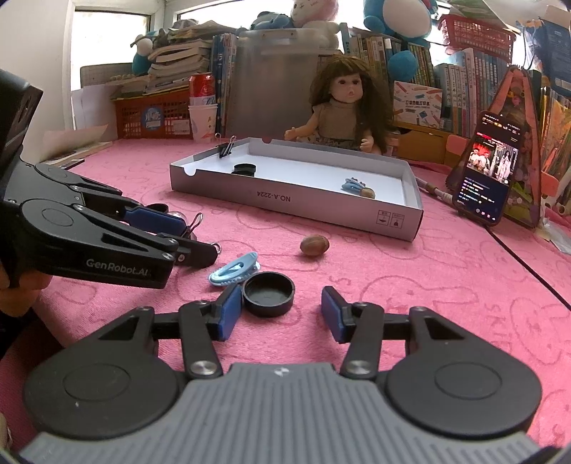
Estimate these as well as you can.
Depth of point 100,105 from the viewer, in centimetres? 66.7cm
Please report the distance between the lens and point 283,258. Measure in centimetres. 21.3cm
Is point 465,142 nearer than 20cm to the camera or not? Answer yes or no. no
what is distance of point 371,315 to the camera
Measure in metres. 0.089m
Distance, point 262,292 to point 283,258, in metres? 0.047m
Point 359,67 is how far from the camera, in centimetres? 42.8cm
